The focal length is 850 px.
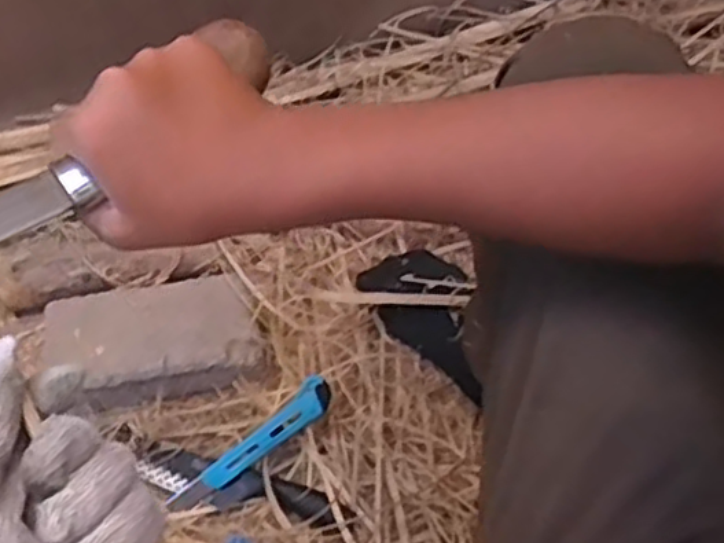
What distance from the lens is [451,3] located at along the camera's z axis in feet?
3.297

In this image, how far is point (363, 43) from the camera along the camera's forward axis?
100.3cm

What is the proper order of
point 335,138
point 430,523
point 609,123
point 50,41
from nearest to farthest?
point 609,123 < point 335,138 < point 430,523 < point 50,41

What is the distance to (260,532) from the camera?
77.2cm

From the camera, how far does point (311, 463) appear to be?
807 mm

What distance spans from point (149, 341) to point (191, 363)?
0.046m

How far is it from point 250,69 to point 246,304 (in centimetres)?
41.3

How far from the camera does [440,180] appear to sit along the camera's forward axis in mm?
375

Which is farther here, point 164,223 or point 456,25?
point 456,25

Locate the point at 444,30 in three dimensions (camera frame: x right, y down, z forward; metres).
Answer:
(0.098, -0.287, 1.015)

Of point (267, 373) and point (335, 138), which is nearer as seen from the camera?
point (335, 138)

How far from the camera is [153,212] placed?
402 mm

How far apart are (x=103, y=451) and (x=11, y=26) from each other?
0.694 metres

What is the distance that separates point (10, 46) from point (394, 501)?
0.652 meters

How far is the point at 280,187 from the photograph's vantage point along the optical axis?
396 millimetres

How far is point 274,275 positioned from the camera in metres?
0.875

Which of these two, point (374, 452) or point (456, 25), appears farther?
point (456, 25)

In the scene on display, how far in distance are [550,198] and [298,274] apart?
0.531m

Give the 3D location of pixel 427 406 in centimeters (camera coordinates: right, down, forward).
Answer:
(6.5, 13.3, 84.1)

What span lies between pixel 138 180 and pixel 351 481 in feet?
1.571

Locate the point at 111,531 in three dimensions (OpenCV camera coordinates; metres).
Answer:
(-0.105, 0.109, 0.356)

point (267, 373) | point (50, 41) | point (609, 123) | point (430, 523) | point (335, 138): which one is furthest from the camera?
point (50, 41)

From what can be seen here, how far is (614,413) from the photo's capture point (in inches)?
15.61
